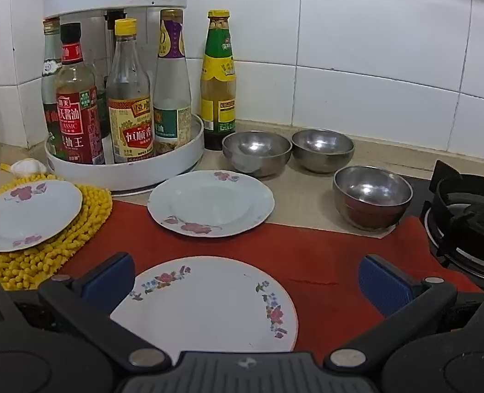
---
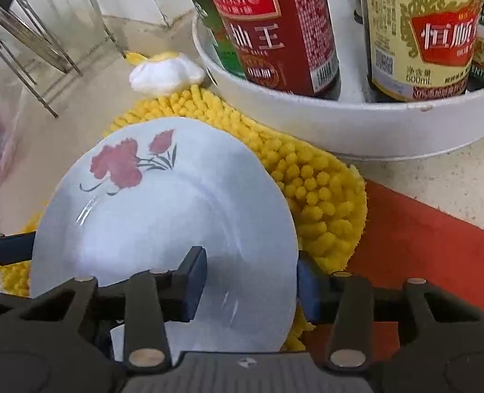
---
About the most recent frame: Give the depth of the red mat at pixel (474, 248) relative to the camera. 154 millimeters.
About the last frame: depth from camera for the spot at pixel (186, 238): 151 millimeters.
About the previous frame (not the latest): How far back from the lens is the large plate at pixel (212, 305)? 318 millimeters.
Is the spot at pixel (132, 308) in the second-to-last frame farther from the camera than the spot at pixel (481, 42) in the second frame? Yes.
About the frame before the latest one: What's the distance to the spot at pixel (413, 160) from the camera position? 606 millimeters.
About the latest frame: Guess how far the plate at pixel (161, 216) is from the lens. 160 millimeters.
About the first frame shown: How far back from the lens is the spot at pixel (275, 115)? 664 millimeters.
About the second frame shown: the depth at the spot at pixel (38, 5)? 292 millimeters.
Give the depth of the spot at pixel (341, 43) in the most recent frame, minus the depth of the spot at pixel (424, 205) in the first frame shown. -243 millimeters.
